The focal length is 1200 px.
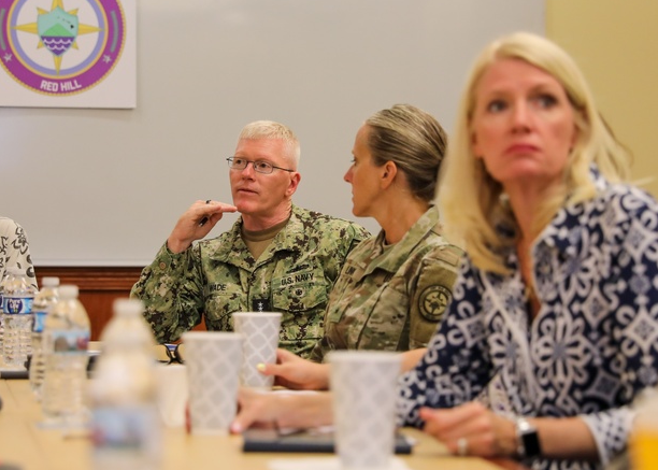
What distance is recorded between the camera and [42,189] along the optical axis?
5164 mm

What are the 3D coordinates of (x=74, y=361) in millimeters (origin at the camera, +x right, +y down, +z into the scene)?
(-403, 201, 1911)

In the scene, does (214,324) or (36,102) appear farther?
(36,102)

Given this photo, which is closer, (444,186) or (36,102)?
(444,186)

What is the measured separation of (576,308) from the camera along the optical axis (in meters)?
1.78

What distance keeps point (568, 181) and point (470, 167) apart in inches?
8.5

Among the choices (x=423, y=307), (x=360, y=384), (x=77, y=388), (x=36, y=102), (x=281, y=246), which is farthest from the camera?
(x=36, y=102)

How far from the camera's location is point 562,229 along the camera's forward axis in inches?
71.2

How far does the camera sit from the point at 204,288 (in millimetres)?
3784

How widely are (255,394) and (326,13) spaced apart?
144 inches

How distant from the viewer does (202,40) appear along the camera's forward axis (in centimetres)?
524

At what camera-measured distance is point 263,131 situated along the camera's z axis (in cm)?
390

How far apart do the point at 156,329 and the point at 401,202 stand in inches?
44.7

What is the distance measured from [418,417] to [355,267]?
3.54 ft

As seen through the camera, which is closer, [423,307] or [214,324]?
[423,307]

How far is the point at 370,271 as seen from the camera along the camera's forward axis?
2798 mm

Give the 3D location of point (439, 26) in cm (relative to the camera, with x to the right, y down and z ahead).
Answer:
(49, -93, 533)

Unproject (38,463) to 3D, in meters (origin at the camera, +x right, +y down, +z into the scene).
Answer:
(-0.36, 0.29, 1.51)

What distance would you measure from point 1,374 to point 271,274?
1268 mm

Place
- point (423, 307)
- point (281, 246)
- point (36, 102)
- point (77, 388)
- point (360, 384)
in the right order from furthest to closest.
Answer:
1. point (36, 102)
2. point (281, 246)
3. point (423, 307)
4. point (77, 388)
5. point (360, 384)

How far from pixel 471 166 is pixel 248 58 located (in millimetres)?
3304

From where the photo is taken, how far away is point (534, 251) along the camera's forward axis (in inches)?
72.5

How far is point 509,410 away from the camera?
187cm
